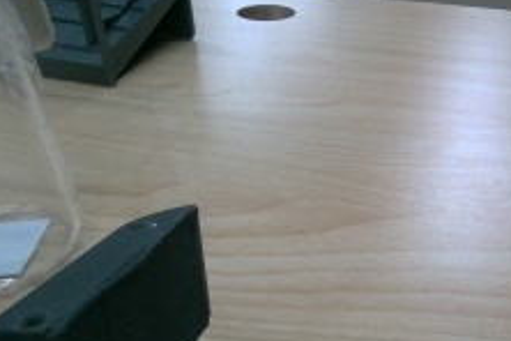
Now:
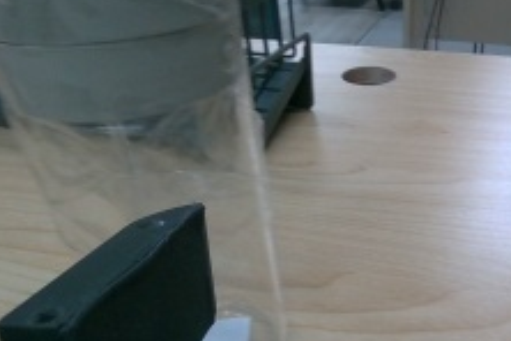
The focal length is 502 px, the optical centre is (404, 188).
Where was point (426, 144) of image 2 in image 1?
[306, 72]
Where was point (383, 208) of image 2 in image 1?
[238, 127]
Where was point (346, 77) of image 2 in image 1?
[241, 13]
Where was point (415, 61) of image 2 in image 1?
[319, 2]
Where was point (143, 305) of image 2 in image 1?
on the gripper
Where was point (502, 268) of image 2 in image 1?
[347, 181]
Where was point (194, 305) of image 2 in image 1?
on the gripper
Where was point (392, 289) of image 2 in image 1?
[221, 198]
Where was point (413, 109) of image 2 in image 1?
[302, 42]
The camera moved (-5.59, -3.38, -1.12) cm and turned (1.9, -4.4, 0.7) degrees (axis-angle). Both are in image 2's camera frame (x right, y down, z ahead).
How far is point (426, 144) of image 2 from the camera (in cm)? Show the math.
In image 1: (306, 72)
Lens distortion: small
Without the rotation = (306, 72) rotated by (-1.9, 4.4, -0.7) degrees = (345, 92)
Parallax in x = 345 − 426 = -81 px
Pixels from centre = 345 − 404 = -59 px
Depth = (focal length × move right − pixels from centre × move ahead) ÷ parallax = (502 × (-5.59) − (-59) × (-1.12)) ÷ (-81) = (-2806.18 − 66.08) ÷ (-81) = -2872.26 ÷ (-81) = 35.5 cm
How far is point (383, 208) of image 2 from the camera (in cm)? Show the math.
In image 1: (238, 127)
Lens distortion: small
Without the rotation = (238, 127) rotated by (-1.9, 4.4, -0.7) degrees = (280, 147)
Parallax in x = 280 − 383 = -103 px
Pixels from centre = 280 − 404 = -124 px
Depth = (focal length × move right − pixels from centre × move ahead) ÷ parallax = (502 × (-5.59) − (-124) × (-1.12)) ÷ (-103) = (-2806.18 − 138.88) ÷ (-103) = -2945.06 ÷ (-103) = 28.6 cm
